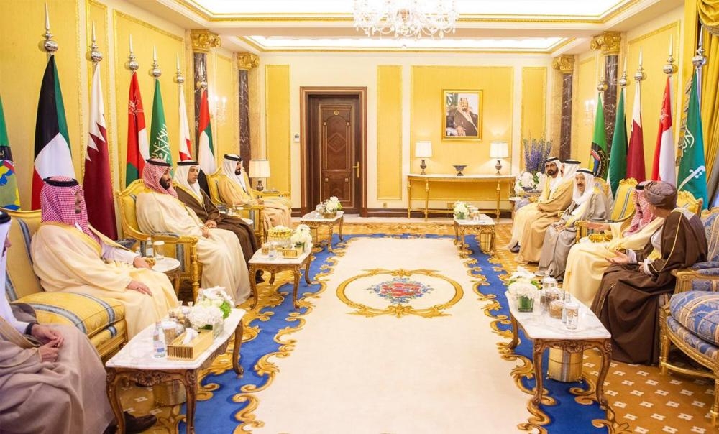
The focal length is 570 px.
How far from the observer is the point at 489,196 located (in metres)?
12.9

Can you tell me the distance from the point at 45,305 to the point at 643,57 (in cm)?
862

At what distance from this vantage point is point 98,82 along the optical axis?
6.20 m

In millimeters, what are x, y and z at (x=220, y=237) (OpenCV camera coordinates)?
(-1640, 242, 6699)

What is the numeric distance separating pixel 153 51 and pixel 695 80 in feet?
22.6

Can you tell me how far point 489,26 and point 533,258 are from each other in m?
3.67

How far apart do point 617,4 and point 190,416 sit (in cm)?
791

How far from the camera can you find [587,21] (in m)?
8.84

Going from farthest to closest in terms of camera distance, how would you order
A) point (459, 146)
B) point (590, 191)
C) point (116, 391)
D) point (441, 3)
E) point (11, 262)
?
point (459, 146) > point (590, 191) > point (441, 3) > point (11, 262) > point (116, 391)

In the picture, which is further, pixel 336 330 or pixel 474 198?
pixel 474 198

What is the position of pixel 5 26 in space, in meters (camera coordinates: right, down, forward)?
(-3.25, -1.75, 5.21)

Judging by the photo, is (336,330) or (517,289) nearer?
(517,289)

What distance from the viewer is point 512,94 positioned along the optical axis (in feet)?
41.4

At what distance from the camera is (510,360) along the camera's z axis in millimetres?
4699

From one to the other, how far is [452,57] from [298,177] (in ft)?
14.3

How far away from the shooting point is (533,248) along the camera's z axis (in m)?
8.32

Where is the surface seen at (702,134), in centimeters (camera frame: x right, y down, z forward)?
(374, -90, 620)

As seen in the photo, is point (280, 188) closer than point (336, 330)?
No

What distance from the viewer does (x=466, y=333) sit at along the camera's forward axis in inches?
211

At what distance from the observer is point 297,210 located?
43.2 feet

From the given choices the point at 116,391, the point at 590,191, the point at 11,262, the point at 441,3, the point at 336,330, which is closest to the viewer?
the point at 116,391

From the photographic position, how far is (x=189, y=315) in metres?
3.64

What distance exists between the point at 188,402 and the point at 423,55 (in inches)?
418
